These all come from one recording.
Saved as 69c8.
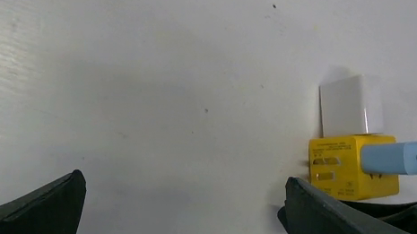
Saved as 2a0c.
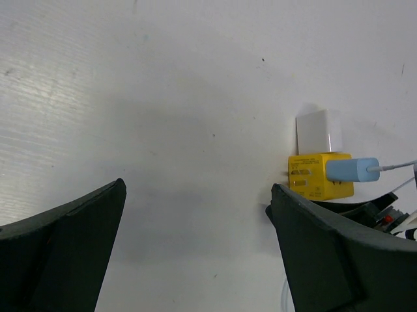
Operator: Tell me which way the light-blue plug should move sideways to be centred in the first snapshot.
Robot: Left
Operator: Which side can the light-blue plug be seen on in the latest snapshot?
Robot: Right
